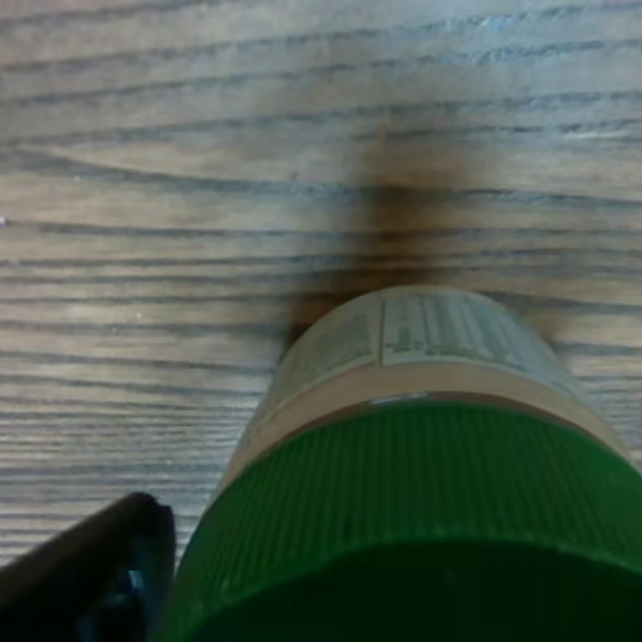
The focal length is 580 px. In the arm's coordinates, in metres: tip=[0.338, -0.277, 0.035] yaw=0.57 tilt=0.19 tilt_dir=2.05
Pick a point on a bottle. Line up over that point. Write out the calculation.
Bottle: pixel (419, 357)
Spot straight below the gripper: (396, 420)
Gap right in the picture ≈ 0.002 m
Gap up in the picture ≈ 0.029 m
Picture right, in the arm's axes = (cos(yaw), sin(yaw)) = (cos(0.57), sin(0.57)) = (0.842, 0.540)
Picture up, in the arm's axes = (-sin(yaw), cos(yaw)) = (-0.540, 0.842)
Move = gap right · picture right + gap up · picture up = 0.002 · (0.842, 0.540) + 0.029 · (-0.540, 0.842) = (-0.014, 0.025) m
Target = tip + move = (0.338, -0.277) + (-0.014, 0.025) = (0.324, -0.252) m
Length of the move = √((-0.014)² + 0.025²) = 0.029 m
Lined up before the move (within 0.02 m)? 0.029 ≥ 0.02, so no
